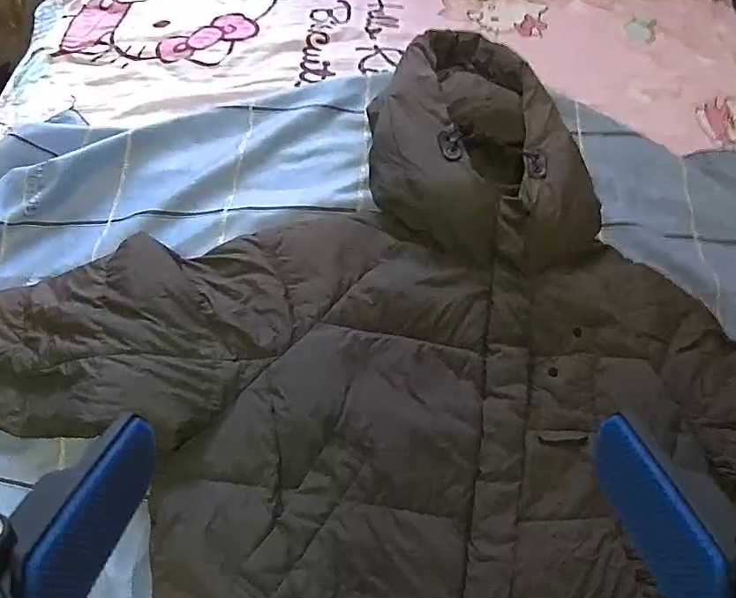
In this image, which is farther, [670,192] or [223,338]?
[670,192]

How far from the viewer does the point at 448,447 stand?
497mm

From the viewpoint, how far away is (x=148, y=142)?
63.4 cm

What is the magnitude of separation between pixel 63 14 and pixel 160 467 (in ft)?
2.703

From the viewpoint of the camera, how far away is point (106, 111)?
68.0 centimetres

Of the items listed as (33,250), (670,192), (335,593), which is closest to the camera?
(335,593)

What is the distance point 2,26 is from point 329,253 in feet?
5.160

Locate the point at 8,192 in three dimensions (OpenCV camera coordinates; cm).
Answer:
(-48.2, -13.4, 59.9)

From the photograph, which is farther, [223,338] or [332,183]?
[332,183]

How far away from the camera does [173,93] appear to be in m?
0.691

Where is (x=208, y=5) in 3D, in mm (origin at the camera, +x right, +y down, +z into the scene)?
(-270, -488, 785)

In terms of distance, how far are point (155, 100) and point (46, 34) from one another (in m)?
0.341

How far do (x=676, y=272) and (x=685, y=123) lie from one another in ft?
0.976

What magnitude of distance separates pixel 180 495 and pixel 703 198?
760 mm

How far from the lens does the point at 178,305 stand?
1.657 feet

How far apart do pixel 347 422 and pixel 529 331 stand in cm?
21.0

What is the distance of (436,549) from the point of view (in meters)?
0.460

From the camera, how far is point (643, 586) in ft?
1.408

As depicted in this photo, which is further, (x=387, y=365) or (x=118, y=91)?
(x=118, y=91)

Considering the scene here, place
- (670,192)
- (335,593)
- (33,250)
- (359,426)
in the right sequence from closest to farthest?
(335,593)
(359,426)
(33,250)
(670,192)

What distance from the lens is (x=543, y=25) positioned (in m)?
0.816

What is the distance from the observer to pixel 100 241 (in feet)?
1.923

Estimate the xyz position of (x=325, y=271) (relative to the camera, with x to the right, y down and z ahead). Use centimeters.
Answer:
(-4.4, -2.9, 56.1)
